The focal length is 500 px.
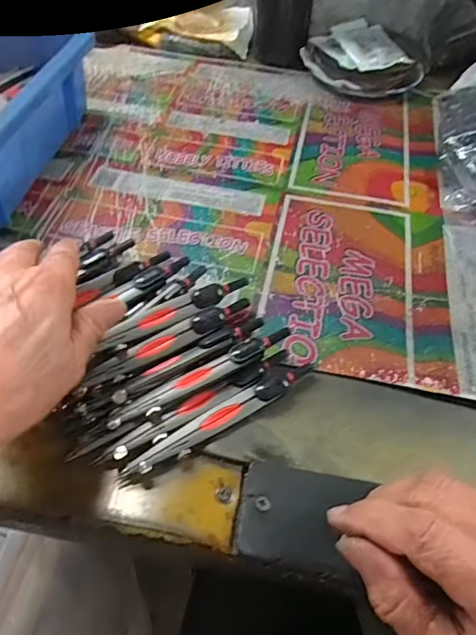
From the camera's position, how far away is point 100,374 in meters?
0.287

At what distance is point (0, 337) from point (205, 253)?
0.660 feet

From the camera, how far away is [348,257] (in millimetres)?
391

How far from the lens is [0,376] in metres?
0.199

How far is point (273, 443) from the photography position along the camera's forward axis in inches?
11.17

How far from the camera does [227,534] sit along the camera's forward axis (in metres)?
0.253

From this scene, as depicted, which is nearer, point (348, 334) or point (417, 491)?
point (417, 491)

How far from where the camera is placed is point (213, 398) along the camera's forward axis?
294 millimetres

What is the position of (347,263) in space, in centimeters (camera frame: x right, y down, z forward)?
(8.6, -4.2, 38.6)

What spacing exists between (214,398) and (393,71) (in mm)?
444

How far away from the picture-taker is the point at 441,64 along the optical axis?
59.1cm

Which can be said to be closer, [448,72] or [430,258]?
[430,258]

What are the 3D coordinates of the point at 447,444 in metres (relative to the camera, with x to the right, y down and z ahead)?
(0.124, 0.075, 0.293)

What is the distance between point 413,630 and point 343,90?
52.4cm

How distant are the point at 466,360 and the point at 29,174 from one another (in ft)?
1.203

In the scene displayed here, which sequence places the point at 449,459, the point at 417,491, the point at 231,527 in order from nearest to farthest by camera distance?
the point at 417,491, the point at 231,527, the point at 449,459

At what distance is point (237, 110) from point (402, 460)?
396mm

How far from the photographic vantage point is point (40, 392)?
0.706 ft

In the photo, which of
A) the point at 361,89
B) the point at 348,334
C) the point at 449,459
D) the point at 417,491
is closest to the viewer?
the point at 417,491

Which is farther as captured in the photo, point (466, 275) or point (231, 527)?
point (466, 275)

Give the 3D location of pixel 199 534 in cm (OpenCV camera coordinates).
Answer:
(-2.0, 11.0, 25.2)

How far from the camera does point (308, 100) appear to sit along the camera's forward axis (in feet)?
1.787

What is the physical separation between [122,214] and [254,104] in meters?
0.222
